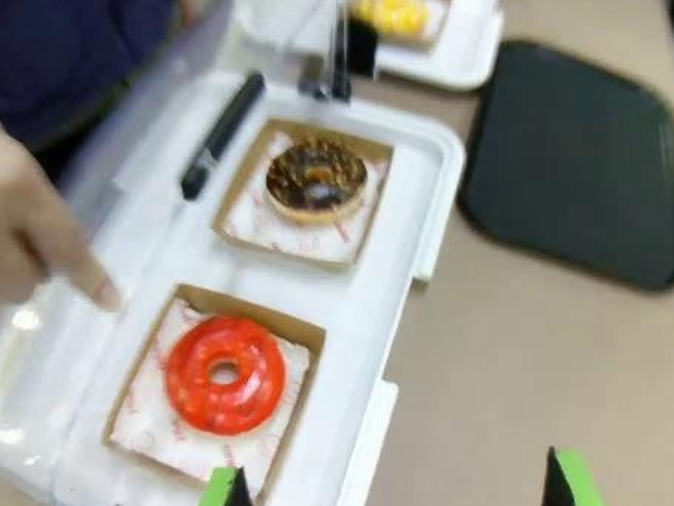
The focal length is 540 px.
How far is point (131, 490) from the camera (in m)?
0.370
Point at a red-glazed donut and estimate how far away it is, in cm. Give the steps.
Location: (222, 408)
Opposite edges: (165, 375), (284, 375)
Apparent span = 284 − 165 = 119 px
True span ≈ 8.8 cm
Distance = focal length × true span / apparent span = 540 × 8.8 / 119 = 39.9 cm
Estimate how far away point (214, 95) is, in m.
0.311
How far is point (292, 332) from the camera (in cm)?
41.7
